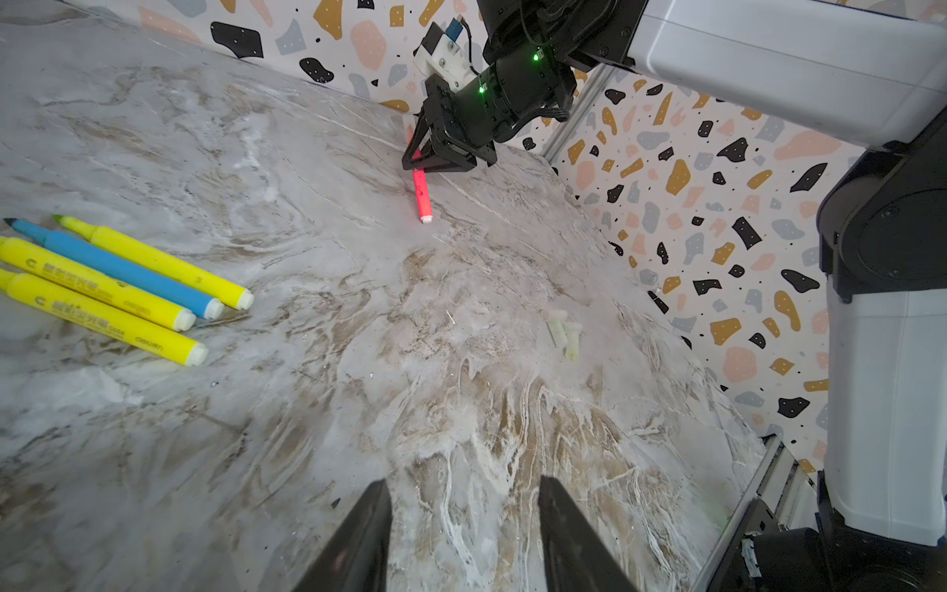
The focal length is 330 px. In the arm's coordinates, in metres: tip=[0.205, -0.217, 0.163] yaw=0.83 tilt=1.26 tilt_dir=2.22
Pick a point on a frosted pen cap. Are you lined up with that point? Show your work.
Frosted pen cap: at (215, 307)
Going straight down, the gripper lands at: (335, 577)
Gap right in the image ≈ -0.121 m
Gap up in the image ≈ 0.135 m
Image right, in the arm's axes = (cos(yaw), sin(yaw)) = (cos(0.83), sin(0.83)) = (0.675, 0.738)
Image up, in the arm's axes = (-sin(yaw), cos(yaw)) = (-0.738, 0.675)
Move = gap right * image right + gap up * image up = -0.121 * (0.675, 0.738) + 0.135 * (-0.738, 0.675) = (-0.181, 0.002) m
Goal = tip + move = (0.205, -0.217) + (-0.181, 0.002) = (0.024, -0.215) m
Length of the move = sqrt((-0.181)^2 + 0.002^2) = 0.181 m
Lined up (within 0.02 m)? 0.181 >= 0.02, so no
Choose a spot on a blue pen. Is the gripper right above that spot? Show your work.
Blue pen: at (156, 286)
Going straight down, the gripper lands at: (335, 577)
Gap right in the image ≈ -0.155 m
Gap up in the image ≈ 0.137 m
Image right, in the arm's axes = (cos(yaw), sin(yaw)) = (cos(0.83), sin(0.83)) = (0.675, 0.738)
Image up, in the arm's axes = (-sin(yaw), cos(yaw)) = (-0.738, 0.675)
Move = gap right * image right + gap up * image up = -0.155 * (0.675, 0.738) + 0.137 * (-0.738, 0.675) = (-0.206, -0.022) m
Goal = tip + move = (0.205, -0.217) + (-0.206, -0.022) = (-0.001, -0.239) m
Length of the move = sqrt((-0.206)^2 + (-0.022)^2) = 0.207 m
Lined up (within 0.02 m)? 0.207 >= 0.02, so no
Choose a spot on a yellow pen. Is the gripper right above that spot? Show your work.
Yellow pen: at (172, 319)
Going straight down, the gripper lands at: (335, 577)
Gap right in the image ≈ -0.137 m
Gap up in the image ≈ 0.119 m
Image right, in the arm's axes = (cos(yaw), sin(yaw)) = (cos(0.83), sin(0.83)) = (0.675, 0.738)
Image up, in the arm's axes = (-sin(yaw), cos(yaw)) = (-0.738, 0.675)
Move = gap right * image right + gap up * image up = -0.137 * (0.675, 0.738) + 0.119 * (-0.738, 0.675) = (-0.180, -0.021) m
Goal = tip + move = (0.205, -0.217) + (-0.180, -0.021) = (0.025, -0.238) m
Length of the move = sqrt((-0.180)^2 + (-0.021)^2) = 0.181 m
Lined up (within 0.02 m)? 0.181 >= 0.02, so no
